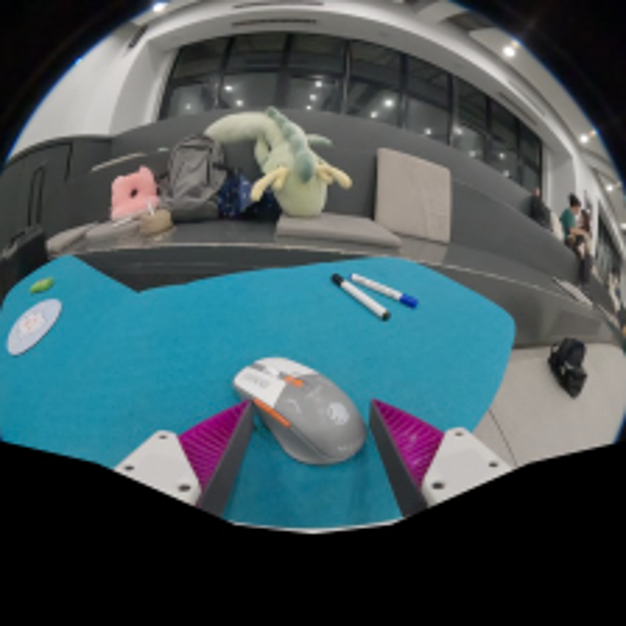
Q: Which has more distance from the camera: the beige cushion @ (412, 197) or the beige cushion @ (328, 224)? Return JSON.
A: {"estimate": "beige cushion @ (412, 197)"}
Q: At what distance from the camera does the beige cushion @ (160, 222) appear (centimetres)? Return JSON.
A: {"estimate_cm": 77.3}
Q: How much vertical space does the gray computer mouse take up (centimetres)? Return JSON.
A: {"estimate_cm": 4.5}
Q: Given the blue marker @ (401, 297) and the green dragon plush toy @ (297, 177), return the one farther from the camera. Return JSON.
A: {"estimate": "green dragon plush toy"}
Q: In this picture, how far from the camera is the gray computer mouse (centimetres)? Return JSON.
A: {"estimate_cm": 15.6}
